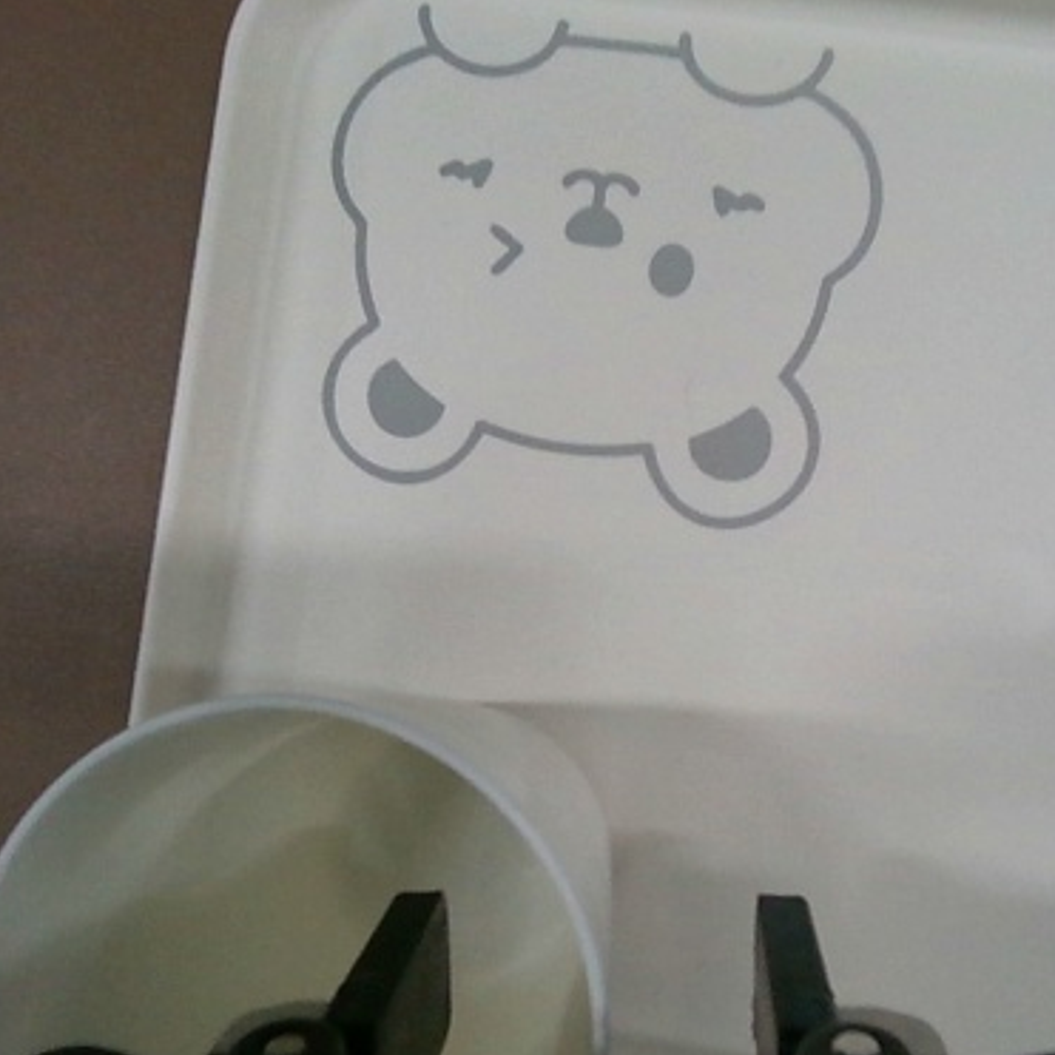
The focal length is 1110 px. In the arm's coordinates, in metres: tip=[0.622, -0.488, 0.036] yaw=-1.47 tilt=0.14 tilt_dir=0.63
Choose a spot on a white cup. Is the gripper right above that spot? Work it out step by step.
White cup: pixel (174, 919)
Going straight down, the gripper lands at: (596, 992)
Error right in the picture ≈ -0.061 m
Error up in the picture ≈ 0.012 m
Picture right, in the arm's axes = (cos(yaw), sin(yaw)) = (cos(-1.47), sin(-1.47)) = (0.101, -0.995)
Picture up, in the arm's axes = (-sin(yaw), cos(yaw)) = (0.995, 0.101)
Move = error right × picture right + error up × picture up = -0.061 × (0.101, -0.995) + 0.012 × (0.995, 0.101) = (0.006, 0.062) m
Goal = tip + move = (0.622, -0.488) + (0.006, 0.062) = (0.628, -0.426) m
Distance to move = √(0.006² + 0.062²) = 0.062 m
Lined up (within 0.02 m)? 0.062 ≥ 0.02, so no
